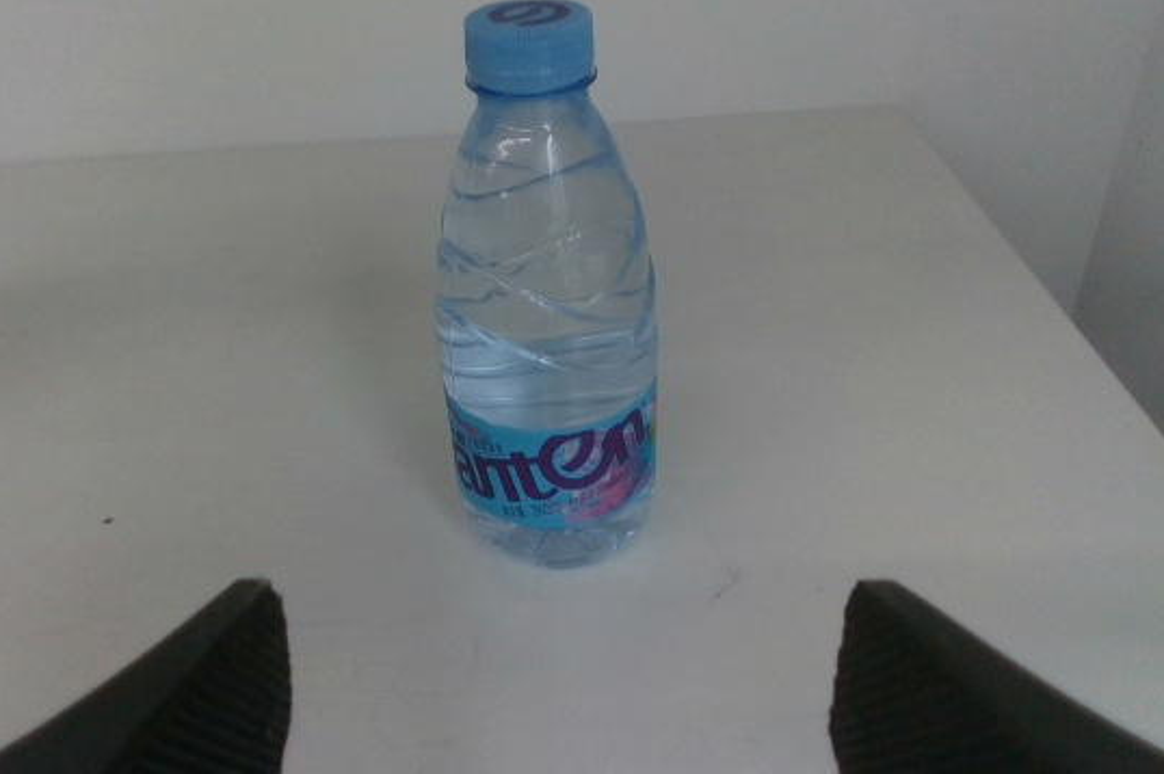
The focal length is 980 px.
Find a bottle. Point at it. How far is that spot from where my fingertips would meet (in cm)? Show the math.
Where the fingertips would meet: at (566, 645), depth ~ 11.9 cm
Bottle: at (544, 297), depth ~ 25.9 cm
Forward = object depth - fingertip depth = 25.9 - 11.9 = 14.0 cm
Right of the fingertips ~ 0.2 cm
Down from the fingertips ~ -5.5 cm
Straight-line distance = sqrt(forward**2 + right**2 + down**2) = sqrt(14.0**2 + 0.2**2 + (-5.5)**2) = 15.0 cm
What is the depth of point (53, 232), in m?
0.549
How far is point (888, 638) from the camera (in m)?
0.103
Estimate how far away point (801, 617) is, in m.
0.300
